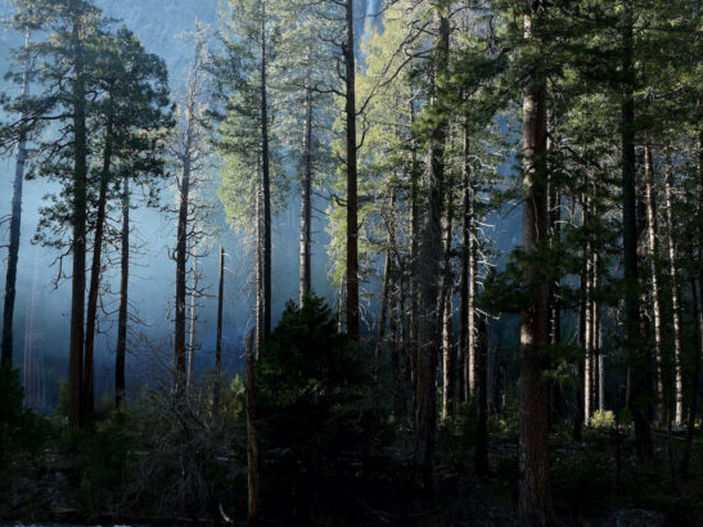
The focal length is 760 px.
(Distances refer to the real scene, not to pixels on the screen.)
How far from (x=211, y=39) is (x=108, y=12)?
13.7 m

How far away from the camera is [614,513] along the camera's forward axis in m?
15.8

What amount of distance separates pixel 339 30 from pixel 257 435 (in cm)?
1577

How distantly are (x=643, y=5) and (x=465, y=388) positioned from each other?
14.9 meters

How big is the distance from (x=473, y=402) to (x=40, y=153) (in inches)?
593

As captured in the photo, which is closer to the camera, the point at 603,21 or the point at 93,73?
the point at 603,21

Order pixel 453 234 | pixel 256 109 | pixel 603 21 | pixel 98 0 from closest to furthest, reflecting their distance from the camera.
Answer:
pixel 603 21, pixel 453 234, pixel 256 109, pixel 98 0

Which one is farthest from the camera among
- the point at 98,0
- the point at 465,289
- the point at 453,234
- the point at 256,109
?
the point at 98,0

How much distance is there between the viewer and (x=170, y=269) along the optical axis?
225ft

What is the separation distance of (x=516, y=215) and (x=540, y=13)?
58618mm

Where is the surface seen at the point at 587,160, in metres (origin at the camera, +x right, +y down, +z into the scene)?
(4.39, -1.94, 14.54)

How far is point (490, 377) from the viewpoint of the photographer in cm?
5073

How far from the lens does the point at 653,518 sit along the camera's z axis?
1561 cm

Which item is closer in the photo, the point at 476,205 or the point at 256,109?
the point at 476,205

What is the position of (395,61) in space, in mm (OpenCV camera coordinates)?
(1401, -6629, 24858)

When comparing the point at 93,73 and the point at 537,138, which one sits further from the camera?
the point at 93,73

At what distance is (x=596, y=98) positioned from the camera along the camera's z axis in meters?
19.1

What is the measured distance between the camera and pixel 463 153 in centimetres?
1849

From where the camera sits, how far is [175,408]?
55.4ft

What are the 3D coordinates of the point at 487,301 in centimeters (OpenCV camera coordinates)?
(241, 67, 1386)

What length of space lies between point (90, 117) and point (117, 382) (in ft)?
27.9

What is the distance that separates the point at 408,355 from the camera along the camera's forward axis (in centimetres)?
2031

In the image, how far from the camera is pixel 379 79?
82.8 ft
